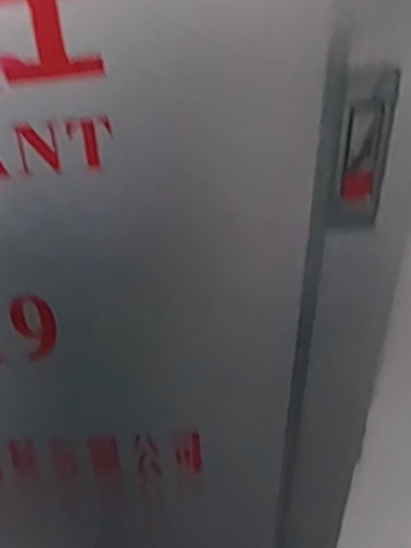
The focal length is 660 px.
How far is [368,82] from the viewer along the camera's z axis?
1.098ft

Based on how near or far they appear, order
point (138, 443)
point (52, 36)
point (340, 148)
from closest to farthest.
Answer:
point (52, 36), point (340, 148), point (138, 443)

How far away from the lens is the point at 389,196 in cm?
38.1

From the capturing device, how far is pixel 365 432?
520 mm

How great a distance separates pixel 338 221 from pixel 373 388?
14.9 centimetres

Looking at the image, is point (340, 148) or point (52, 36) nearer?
point (52, 36)

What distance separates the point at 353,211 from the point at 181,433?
0.214 m

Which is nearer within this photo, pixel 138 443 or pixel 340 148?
pixel 340 148

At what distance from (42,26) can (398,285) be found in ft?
0.844

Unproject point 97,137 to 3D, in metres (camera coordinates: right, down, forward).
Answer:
(-0.056, -0.070, 0.336)

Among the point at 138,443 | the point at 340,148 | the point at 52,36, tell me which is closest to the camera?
the point at 52,36

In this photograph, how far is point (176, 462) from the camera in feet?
1.660

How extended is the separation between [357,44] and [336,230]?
0.103 m

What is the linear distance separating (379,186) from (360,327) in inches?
4.21

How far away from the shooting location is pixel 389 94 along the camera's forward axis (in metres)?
0.338

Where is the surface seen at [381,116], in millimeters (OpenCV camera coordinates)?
(85, -77, 345)

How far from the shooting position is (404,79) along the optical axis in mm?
334

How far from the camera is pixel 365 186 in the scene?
0.369 metres

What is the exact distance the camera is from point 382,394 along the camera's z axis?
49.7 cm

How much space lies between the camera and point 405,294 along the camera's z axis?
0.432 m

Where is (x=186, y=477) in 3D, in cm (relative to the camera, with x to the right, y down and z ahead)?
(-1.7, 15.8, 51.7)

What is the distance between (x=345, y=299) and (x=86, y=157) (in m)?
0.184
